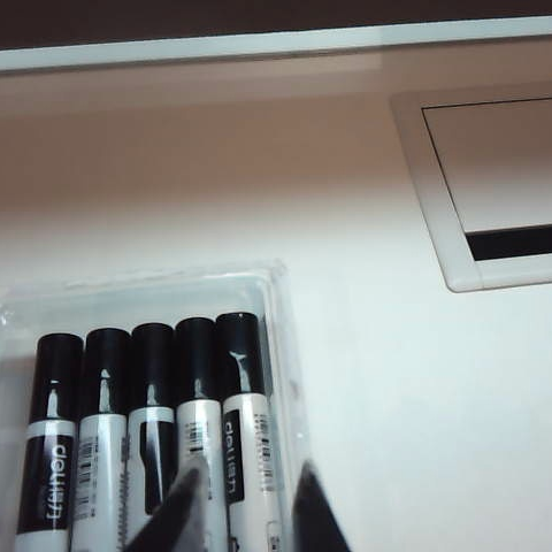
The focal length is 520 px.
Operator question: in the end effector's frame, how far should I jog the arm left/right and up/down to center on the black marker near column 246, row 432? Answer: left: 0.4 in, down: 1.9 in
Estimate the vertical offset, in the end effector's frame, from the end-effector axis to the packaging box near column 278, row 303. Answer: down: 1.1 in
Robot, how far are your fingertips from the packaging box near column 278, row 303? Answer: 4.4 in
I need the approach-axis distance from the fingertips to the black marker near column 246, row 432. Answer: 2.3 in
